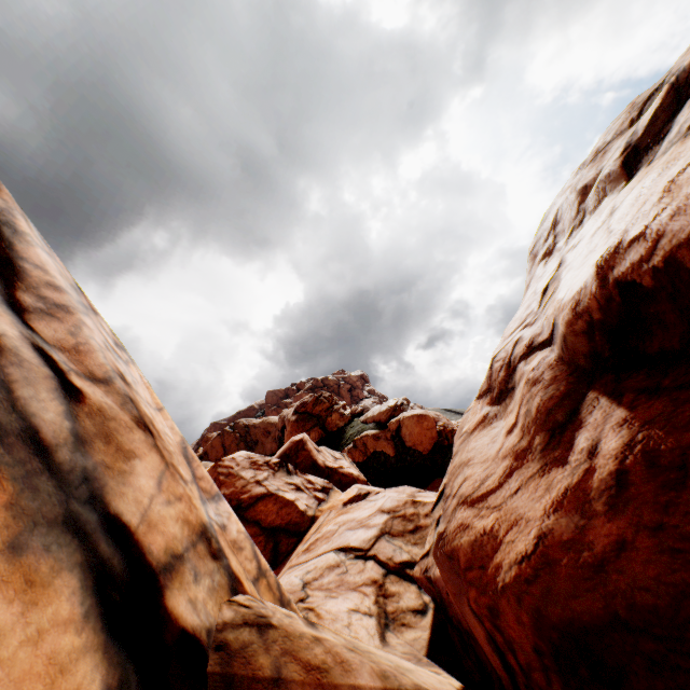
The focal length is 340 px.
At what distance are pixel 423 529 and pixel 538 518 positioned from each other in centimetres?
721

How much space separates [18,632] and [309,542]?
42.9 feet

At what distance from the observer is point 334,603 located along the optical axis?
27.7 feet

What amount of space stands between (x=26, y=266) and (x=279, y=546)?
15168mm

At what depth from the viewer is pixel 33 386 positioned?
4.08 m

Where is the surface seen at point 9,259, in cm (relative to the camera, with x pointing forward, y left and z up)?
(529, 515, 131)

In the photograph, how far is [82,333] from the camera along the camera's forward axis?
5789 millimetres

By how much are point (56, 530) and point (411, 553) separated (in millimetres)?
9490

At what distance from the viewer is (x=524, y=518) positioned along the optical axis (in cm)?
520

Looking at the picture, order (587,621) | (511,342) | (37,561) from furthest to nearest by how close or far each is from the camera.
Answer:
(511,342) → (587,621) → (37,561)

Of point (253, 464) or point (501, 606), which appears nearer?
point (501, 606)

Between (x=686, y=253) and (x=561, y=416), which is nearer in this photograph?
(x=686, y=253)

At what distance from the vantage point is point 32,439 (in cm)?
370

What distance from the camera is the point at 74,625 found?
3.10m

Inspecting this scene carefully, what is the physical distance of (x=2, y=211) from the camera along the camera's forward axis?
573 cm

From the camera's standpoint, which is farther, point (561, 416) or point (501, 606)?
point (561, 416)

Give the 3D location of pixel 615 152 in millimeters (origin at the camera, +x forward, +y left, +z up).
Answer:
(9641, -7547, 5378)

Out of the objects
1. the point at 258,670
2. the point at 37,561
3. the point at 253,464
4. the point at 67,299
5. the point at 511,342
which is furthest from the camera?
the point at 253,464

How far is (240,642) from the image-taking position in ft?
15.3

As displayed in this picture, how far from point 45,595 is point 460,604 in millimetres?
5950

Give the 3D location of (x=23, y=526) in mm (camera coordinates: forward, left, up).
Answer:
(3129, 2919, -1648)

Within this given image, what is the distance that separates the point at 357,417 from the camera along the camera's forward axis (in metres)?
58.5

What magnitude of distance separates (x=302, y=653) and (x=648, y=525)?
4.56 meters
